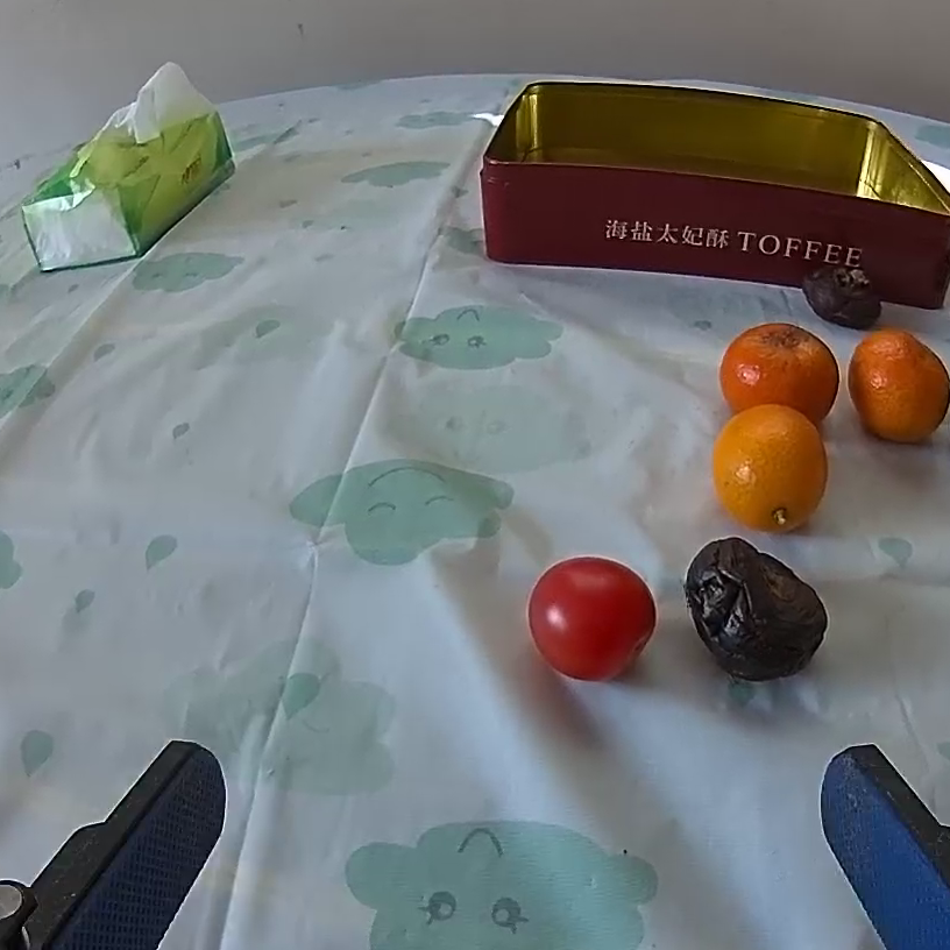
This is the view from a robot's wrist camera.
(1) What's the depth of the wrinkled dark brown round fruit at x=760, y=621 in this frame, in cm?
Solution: Around 15.9 cm
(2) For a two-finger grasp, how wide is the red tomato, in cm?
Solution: Around 3.1 cm
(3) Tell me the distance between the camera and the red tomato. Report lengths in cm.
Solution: Around 16.6 cm
